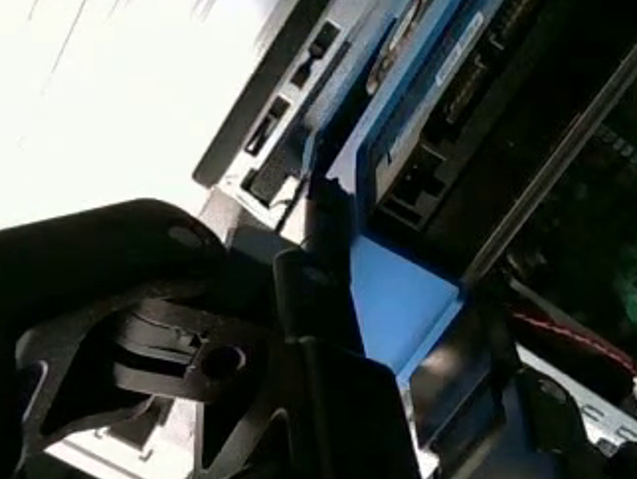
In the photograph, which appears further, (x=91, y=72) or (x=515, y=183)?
(x=91, y=72)

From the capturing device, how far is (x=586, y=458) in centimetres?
10.3

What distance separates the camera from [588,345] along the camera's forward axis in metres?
0.342

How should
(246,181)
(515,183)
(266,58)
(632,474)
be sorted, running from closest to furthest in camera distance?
1. (632,474)
2. (515,183)
3. (266,58)
4. (246,181)

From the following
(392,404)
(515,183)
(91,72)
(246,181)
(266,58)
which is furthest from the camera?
(91,72)

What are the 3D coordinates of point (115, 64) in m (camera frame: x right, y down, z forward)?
(-0.120, -0.103, 0.482)

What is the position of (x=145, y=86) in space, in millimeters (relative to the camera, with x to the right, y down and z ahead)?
(-104, -91, 486)

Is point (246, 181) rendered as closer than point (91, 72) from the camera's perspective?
Yes

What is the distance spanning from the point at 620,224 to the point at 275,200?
253 mm

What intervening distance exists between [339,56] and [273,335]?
0.218 m

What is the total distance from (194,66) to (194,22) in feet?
0.081

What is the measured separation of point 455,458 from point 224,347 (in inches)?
1.74

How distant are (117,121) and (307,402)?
0.437 m

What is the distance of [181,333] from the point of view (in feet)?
0.343

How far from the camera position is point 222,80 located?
0.480 metres

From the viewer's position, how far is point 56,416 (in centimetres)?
9.6

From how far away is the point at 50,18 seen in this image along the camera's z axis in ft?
1.556

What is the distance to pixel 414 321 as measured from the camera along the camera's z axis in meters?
0.145

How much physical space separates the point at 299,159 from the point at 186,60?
18.6cm

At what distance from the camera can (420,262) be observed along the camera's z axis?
0.142 metres

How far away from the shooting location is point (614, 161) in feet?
1.508

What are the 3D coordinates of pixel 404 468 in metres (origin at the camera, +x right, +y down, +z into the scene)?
(0.009, 0.025, 0.084)

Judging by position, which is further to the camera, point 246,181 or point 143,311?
point 246,181
